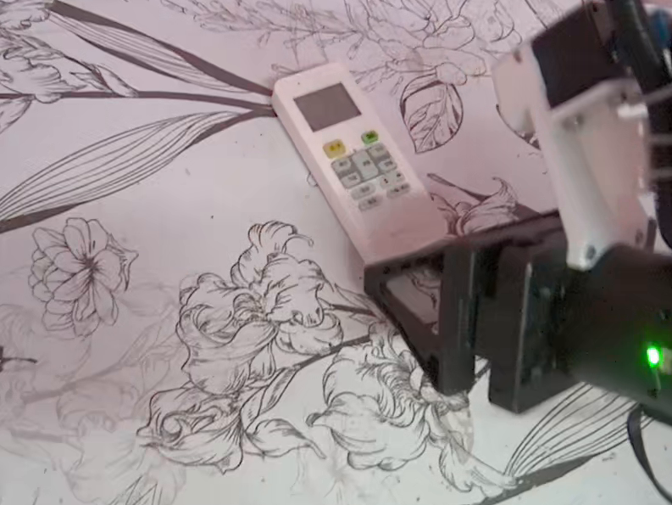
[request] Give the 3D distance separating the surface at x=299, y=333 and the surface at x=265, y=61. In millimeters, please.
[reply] Straight line: 183 millimeters.
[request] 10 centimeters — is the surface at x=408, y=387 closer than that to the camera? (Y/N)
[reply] N
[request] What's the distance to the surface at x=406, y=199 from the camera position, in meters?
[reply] Around 0.353 meters.
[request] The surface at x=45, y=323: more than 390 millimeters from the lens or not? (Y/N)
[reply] N
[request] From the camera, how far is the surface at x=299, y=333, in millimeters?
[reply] 312 millimeters or so.
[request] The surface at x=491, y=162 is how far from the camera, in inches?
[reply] Maybe 16.2 inches.
